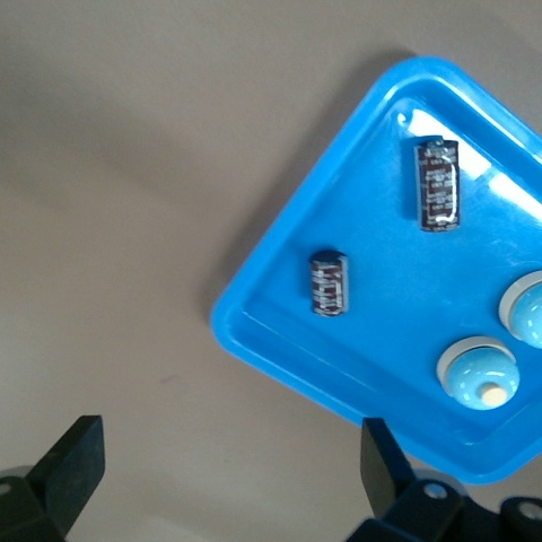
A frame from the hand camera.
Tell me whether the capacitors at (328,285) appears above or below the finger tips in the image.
Above.
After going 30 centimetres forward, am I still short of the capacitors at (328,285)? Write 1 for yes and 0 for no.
0
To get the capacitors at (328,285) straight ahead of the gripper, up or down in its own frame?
Up.
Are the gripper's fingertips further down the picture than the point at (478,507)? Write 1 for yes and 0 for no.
0.
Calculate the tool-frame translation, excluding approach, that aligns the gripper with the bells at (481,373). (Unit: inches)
Right by 7.6 inches, down by 1.4 inches.
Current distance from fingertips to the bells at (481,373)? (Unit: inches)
10.9 inches.
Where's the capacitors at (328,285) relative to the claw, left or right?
Right.
